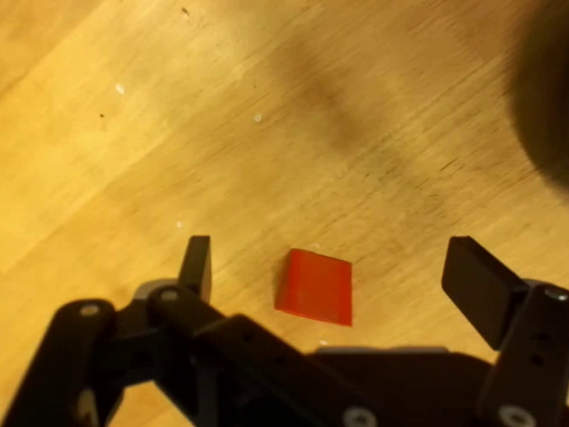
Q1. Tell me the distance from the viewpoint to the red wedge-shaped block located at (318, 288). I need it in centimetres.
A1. 26.4

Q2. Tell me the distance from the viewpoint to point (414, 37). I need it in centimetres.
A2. 24.5

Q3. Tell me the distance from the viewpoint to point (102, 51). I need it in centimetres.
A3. 24.2

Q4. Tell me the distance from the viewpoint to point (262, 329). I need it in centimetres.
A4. 9.3

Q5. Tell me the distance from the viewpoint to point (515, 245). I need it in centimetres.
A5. 28.5

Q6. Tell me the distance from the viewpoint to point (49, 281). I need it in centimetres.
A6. 28.8

